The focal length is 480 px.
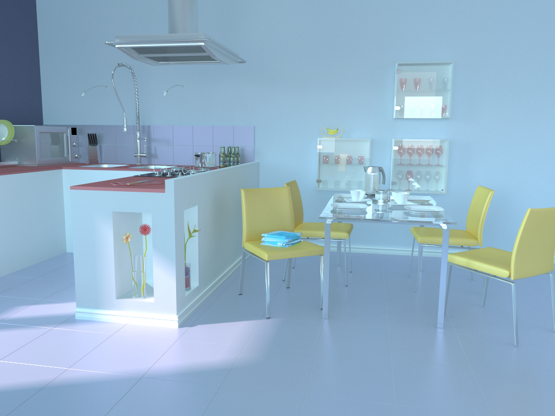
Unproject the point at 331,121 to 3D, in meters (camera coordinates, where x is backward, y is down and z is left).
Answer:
(-4.23, -0.77, -0.48)

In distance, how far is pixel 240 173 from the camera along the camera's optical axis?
3.78 m

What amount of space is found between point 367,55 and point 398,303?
2181mm

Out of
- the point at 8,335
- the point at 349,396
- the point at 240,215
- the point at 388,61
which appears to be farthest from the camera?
the point at 388,61

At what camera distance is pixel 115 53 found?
452 centimetres

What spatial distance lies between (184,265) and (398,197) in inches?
56.3

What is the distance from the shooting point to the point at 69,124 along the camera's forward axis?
4.71 m

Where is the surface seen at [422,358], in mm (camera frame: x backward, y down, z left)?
(-2270, 710, -685)

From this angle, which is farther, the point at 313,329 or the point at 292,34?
the point at 292,34

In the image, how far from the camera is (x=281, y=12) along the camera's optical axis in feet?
13.7

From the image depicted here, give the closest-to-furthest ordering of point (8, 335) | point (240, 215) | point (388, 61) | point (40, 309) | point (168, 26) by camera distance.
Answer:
point (8, 335)
point (40, 309)
point (168, 26)
point (240, 215)
point (388, 61)

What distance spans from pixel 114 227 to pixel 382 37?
276 centimetres

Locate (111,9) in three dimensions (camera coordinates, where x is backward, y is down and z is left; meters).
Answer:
(-4.46, -1.85, 1.54)

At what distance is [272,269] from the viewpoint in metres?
3.76

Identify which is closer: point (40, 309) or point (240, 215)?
point (40, 309)

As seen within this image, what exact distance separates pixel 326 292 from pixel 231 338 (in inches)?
23.7

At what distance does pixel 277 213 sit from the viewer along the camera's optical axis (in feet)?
10.3

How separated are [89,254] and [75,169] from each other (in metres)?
1.72

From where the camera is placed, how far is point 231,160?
4.18 m

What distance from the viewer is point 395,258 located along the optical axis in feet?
13.6

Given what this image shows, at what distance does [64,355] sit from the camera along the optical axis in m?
2.26

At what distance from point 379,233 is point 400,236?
0.19m

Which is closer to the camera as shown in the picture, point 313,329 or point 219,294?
point 313,329
